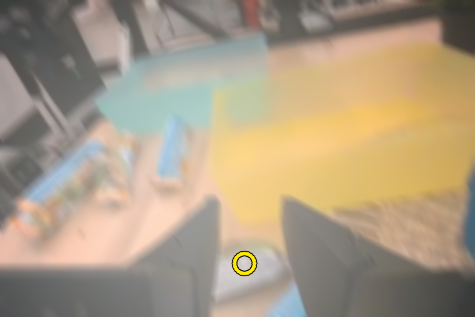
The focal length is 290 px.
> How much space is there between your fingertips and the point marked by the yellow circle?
About 0.115 m
